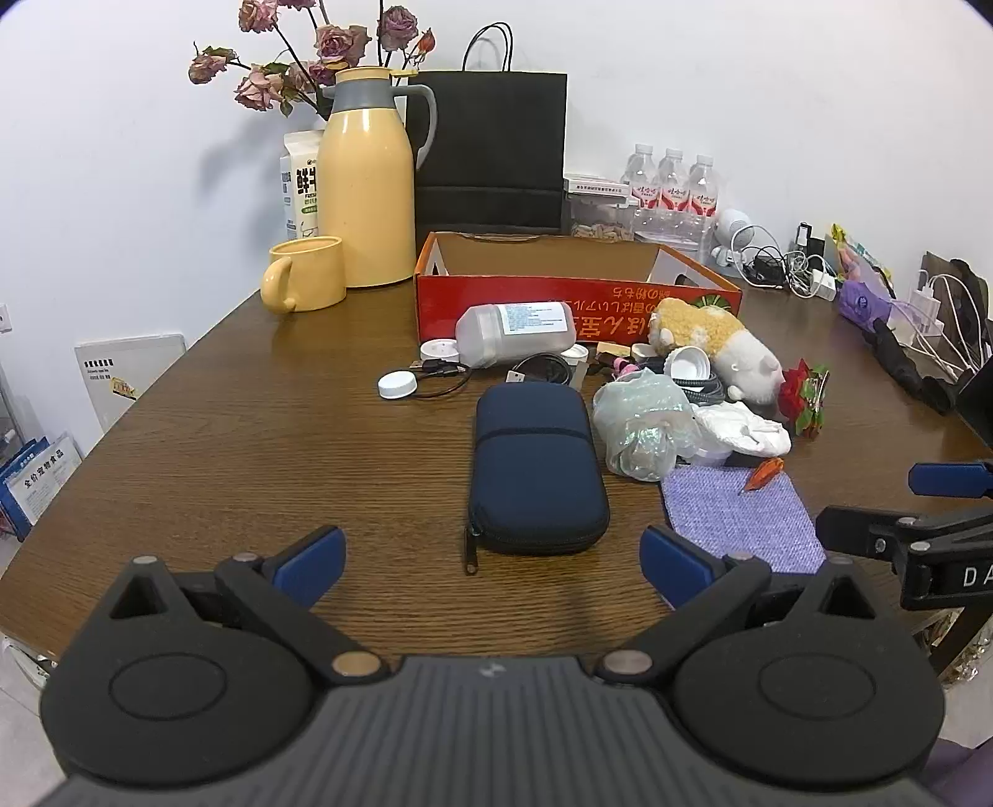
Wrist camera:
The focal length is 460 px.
### If a photographer sorted just the purple woven pouch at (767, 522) and the white bottle at (674, 180) into near and far layers, would the white bottle at (674, 180) go in the foreground or the background?
the background

### Sorting items by how far they are from the camera, closest first, does the purple woven pouch come after the white bottle at (674, 180)?
no

### Which of the purple woven pouch or the white bottle at (674, 180) leaves more empty space between itself and the top of the image?
the purple woven pouch

### If a printer prints this photo starting from its bottom edge, which of the purple woven pouch or the white bottle at (674, 180) gets printed first?
the purple woven pouch

### Which half of the photo should I crop off to keep the purple woven pouch, right or left?
left

